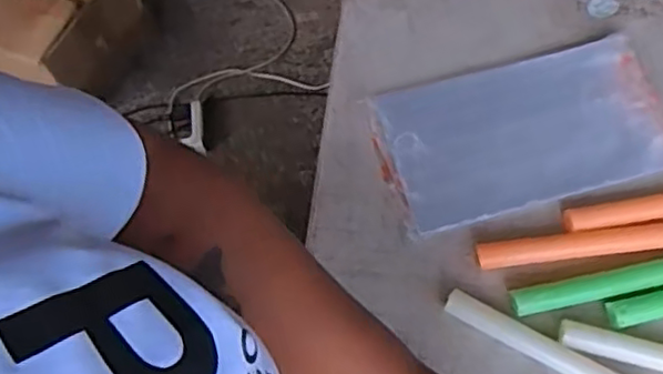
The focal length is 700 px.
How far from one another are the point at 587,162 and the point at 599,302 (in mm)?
135

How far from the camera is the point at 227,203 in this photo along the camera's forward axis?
37.8 centimetres

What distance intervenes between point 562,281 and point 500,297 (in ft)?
0.198

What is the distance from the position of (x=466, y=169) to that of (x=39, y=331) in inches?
19.74

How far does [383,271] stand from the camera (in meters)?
0.633

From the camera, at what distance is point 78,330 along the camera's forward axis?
0.745ft

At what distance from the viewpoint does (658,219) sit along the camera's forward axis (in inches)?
24.98

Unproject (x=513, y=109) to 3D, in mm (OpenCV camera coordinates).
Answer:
(186, -79, 686)

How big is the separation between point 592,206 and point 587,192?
16mm

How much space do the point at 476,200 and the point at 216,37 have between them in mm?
1096

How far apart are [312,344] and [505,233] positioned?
31.3cm

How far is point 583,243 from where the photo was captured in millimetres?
626

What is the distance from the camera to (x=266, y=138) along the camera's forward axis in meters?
1.554

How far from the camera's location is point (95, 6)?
133.5 cm

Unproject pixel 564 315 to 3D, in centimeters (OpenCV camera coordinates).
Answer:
(20.9, 11.4, 61.0)

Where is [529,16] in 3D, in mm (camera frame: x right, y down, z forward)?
(219, -188, 738)

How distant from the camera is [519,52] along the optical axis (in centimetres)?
72.3

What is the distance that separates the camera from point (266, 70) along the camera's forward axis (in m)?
1.612
